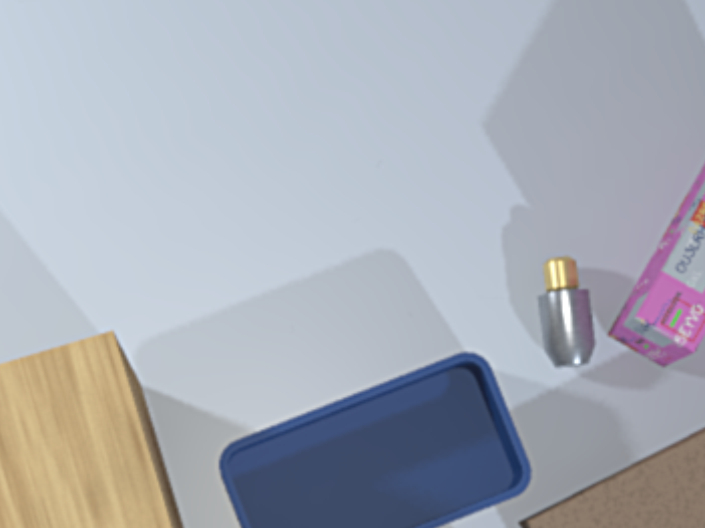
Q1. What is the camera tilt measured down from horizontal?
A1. 80 degrees

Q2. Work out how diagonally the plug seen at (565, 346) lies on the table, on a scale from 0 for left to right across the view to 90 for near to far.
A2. 83 degrees

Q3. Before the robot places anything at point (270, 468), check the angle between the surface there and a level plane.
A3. 0 degrees

